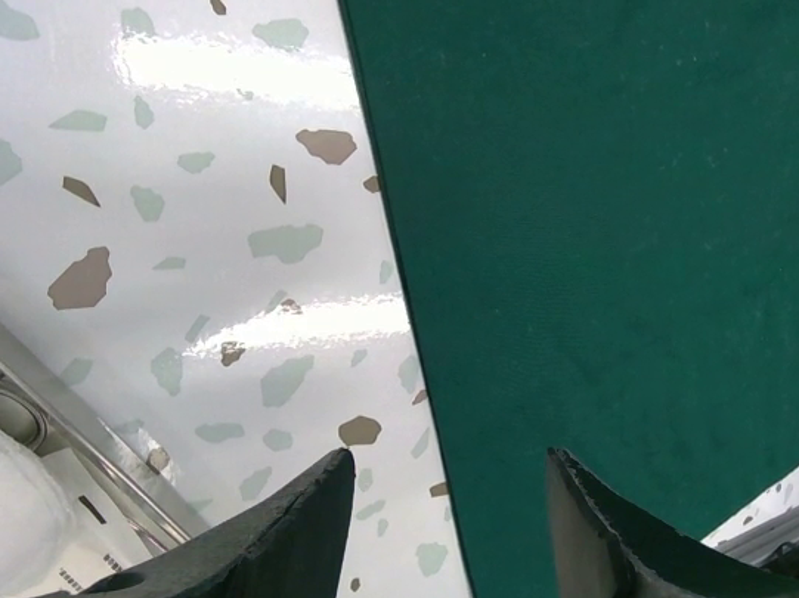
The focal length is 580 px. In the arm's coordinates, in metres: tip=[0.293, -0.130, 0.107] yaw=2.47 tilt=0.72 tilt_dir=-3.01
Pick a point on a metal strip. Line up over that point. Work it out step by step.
Metal strip: pixel (104, 443)
Where the gripper would land: (330, 349)
Offset right in the picture ≈ -0.079 m
Offset up in the picture ≈ -0.018 m
Picture right, in the arm's axes = (cos(yaw), sin(yaw)) = (cos(2.47), sin(2.47)) = (-0.783, 0.622)
Picture up, in the arm's axes = (-sin(yaw), cos(yaw)) = (-0.622, -0.783)
Move = offset right × picture right + offset up × picture up = -0.079 × (-0.783, 0.622) + (-0.018) × (-0.622, -0.783) = (0.073, -0.035) m
Target = tip + move = (0.293, -0.130) + (0.073, -0.035) = (0.366, -0.165) m
Length of the move = √(0.073² + (-0.035)²) = 0.081 m
Lined up to begin with (within 0.02 m)? 0.081 ≥ 0.02, so no
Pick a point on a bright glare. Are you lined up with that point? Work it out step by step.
Bright glare: pixel (222, 67)
Where the gripper would land: (330, 349)
Offset right in the picture ≈ -0.027 m
Offset up in the picture ≈ 0.097 m
Picture right, in the arm's axes = (cos(yaw), sin(yaw)) = (cos(2.47), sin(2.47)) = (-0.783, 0.622)
Picture up, in the arm's axes = (-sin(yaw), cos(yaw)) = (-0.622, -0.783)
Move = offset right × picture right + offset up × picture up = -0.027 × (-0.783, 0.622) + 0.097 × (-0.622, -0.783) = (-0.039, -0.093) m
Target = tip + move = (0.293, -0.130) + (-0.039, -0.093) = (0.254, -0.223) m
Length of the move = √((-0.039)² + (-0.093)²) = 0.101 m
Lined up (within 0.02 m)? 0.101 ≥ 0.02, so no
